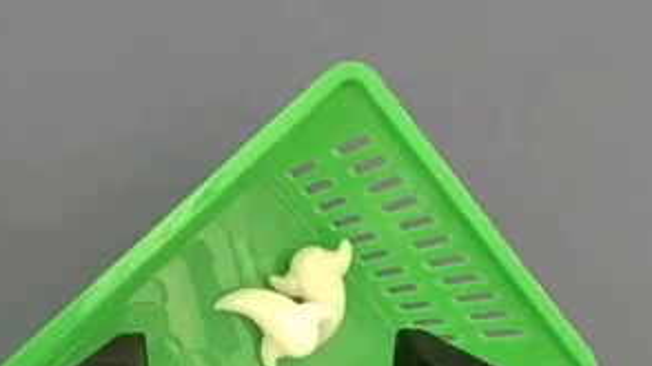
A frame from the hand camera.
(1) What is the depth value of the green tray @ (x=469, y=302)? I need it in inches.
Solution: 8.3 in
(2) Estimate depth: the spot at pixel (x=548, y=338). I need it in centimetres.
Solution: 20.1 cm
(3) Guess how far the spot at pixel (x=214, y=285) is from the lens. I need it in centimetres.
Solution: 21.1 cm
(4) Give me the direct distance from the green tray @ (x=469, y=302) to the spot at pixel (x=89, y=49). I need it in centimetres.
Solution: 13.0 cm
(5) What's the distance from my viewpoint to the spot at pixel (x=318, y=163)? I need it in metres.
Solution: 0.208 m
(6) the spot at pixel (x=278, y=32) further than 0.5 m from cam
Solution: no
